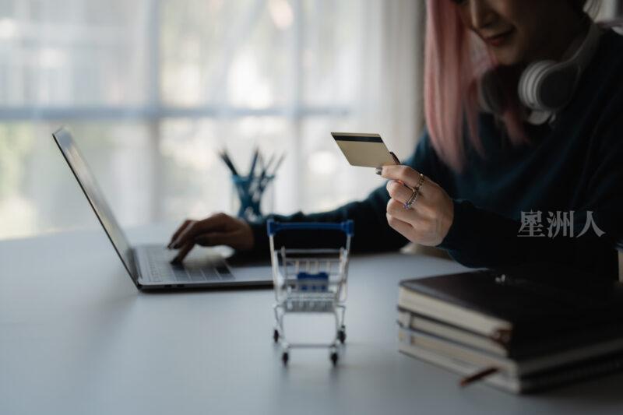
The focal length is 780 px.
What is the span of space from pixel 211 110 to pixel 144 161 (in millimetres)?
330

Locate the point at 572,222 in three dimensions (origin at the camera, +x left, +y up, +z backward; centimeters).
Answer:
(-39, -2, -116)

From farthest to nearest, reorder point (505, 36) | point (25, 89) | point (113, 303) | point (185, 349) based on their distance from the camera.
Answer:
1. point (25, 89)
2. point (505, 36)
3. point (113, 303)
4. point (185, 349)

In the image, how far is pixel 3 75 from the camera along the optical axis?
2572 millimetres

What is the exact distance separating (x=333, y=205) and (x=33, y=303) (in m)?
2.37

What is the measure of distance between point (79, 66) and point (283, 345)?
2147 millimetres

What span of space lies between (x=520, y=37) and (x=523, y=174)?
0.83ft

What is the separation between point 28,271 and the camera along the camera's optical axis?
4.27 feet

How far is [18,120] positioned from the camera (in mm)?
2629

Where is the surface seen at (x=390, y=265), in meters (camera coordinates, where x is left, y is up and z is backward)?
(-0.14, -0.10, -1.35)

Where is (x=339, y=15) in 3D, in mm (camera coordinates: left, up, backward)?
(-121, 813, -3295)

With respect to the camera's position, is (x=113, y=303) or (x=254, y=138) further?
(x=254, y=138)

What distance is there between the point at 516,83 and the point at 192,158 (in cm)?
175

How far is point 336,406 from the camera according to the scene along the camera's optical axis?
2.35 ft

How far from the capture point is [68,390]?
0.76 metres

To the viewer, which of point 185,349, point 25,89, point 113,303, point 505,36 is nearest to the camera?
point 185,349

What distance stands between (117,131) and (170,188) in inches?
12.0

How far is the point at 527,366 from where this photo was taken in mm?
725

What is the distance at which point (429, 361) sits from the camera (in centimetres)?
82

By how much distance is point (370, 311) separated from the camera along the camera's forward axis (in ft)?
3.41

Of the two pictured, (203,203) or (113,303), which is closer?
(113,303)

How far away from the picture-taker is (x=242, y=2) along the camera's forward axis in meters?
3.04

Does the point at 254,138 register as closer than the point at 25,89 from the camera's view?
No
